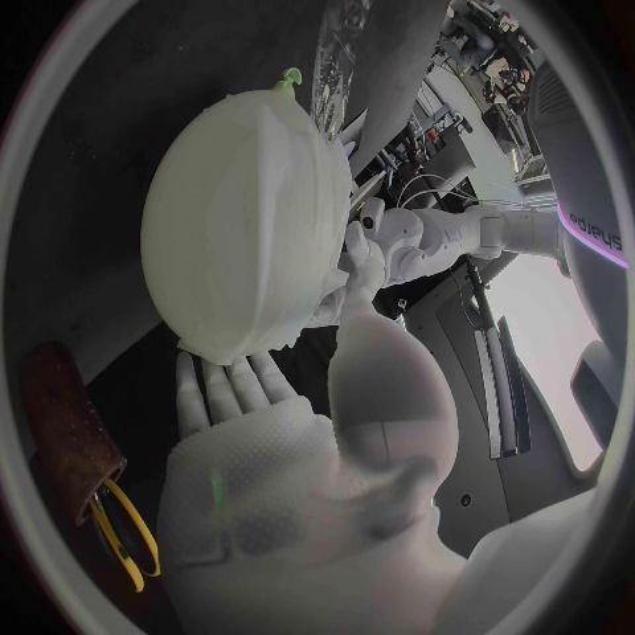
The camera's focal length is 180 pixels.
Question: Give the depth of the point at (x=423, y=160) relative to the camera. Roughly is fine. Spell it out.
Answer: One hundred three centimetres.

